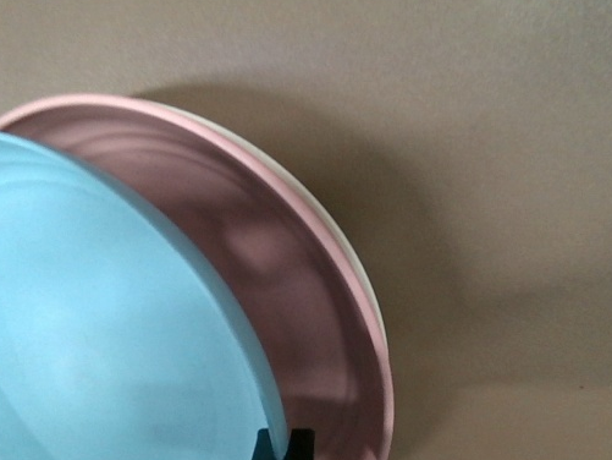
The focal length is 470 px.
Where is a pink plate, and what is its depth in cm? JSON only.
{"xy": [281, 253], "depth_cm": 16.8}
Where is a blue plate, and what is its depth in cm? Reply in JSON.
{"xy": [99, 378], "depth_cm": 17.6}
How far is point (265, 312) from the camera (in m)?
0.18
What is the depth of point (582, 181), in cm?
15.6
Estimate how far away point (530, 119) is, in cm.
15.3
